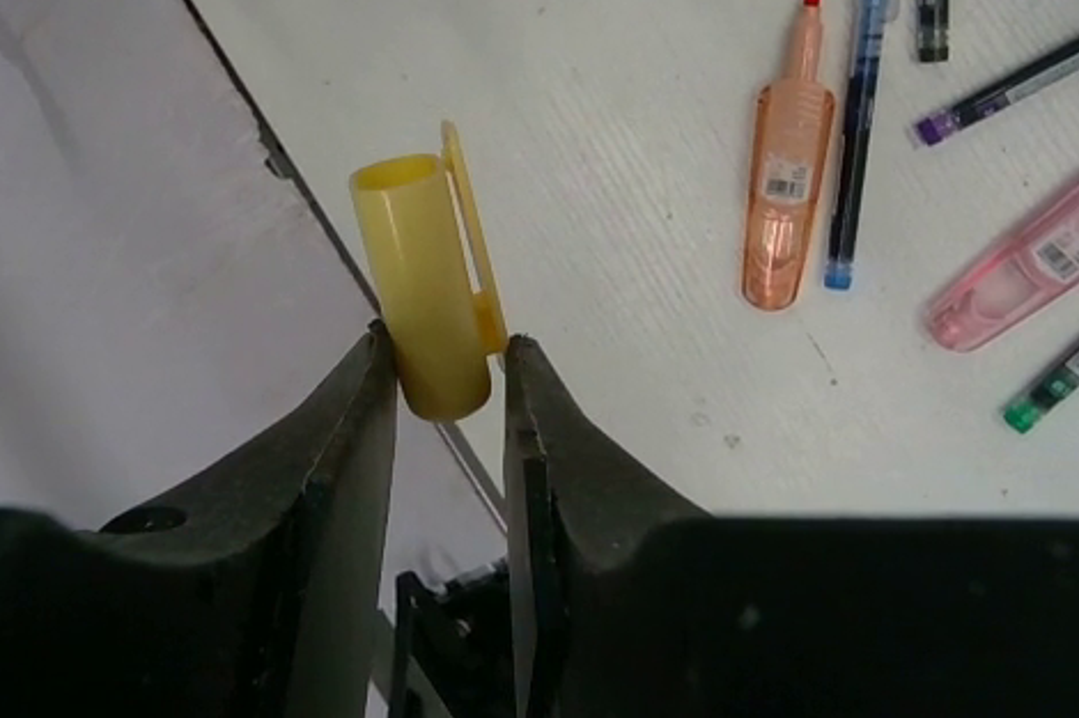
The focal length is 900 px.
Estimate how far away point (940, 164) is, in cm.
31.9
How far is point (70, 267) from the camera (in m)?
0.48
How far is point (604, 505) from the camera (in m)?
0.08
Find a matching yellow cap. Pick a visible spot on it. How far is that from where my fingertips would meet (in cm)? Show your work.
Where the fingertips would meet: at (453, 354), depth ≈ 14.9 cm
Matching yellow cap: at (425, 276), depth ≈ 13.3 cm
Ahead = object depth - fingertip depth = 13.3 - 14.9 = -1.6 cm
Right of the fingertips ≈ -0.3 cm
Down from the fingertips ≈ -1.3 cm
Total distance = √(ahead² + right² + down²) = √((-1.6)² + (-0.3)² + (-1.3)²) = 2.1 cm
